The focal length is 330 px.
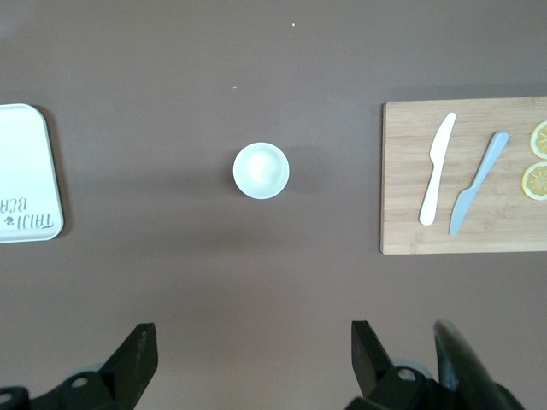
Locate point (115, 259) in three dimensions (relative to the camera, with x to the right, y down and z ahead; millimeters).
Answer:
(-270, 89, 556)

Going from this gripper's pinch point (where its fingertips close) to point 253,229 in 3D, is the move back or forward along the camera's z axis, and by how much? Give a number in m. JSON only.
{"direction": "forward", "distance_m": 0.378}

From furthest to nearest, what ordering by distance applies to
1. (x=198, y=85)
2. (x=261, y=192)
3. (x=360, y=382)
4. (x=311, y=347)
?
(x=311, y=347) → (x=198, y=85) → (x=261, y=192) → (x=360, y=382)

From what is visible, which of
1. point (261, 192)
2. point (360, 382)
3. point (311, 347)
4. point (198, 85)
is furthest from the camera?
point (311, 347)

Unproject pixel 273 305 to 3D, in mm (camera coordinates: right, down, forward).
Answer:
(-4, 168, 561)

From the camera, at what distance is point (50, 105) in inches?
20.38

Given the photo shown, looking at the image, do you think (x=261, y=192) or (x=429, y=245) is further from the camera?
(x=429, y=245)

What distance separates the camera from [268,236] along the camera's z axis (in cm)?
54.2

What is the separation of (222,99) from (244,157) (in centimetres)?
10.9

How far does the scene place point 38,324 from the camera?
1.902 ft

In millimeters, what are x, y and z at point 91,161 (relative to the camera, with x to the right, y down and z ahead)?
(-296, -73, 530)

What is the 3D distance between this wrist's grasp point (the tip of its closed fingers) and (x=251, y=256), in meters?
0.39

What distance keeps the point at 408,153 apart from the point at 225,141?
0.924 feet

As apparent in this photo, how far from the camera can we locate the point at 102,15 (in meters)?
0.49

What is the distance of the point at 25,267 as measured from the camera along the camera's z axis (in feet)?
1.85

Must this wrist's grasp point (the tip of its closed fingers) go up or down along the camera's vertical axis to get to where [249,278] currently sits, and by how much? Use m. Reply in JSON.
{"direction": "down", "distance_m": 0.062}

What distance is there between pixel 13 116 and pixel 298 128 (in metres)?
0.45

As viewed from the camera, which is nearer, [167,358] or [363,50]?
[363,50]

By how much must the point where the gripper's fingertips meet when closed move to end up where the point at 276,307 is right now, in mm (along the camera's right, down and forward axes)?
(12, 113, 398)

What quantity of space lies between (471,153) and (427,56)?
0.523 feet

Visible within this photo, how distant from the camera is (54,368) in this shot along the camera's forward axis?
593 millimetres

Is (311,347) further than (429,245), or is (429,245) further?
(311,347)

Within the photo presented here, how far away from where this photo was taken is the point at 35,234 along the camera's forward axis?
55.0cm

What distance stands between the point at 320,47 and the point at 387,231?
0.30 m

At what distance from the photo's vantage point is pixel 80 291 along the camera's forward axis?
567 millimetres

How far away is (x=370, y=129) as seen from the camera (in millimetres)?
510

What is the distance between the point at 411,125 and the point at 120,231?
0.49 m
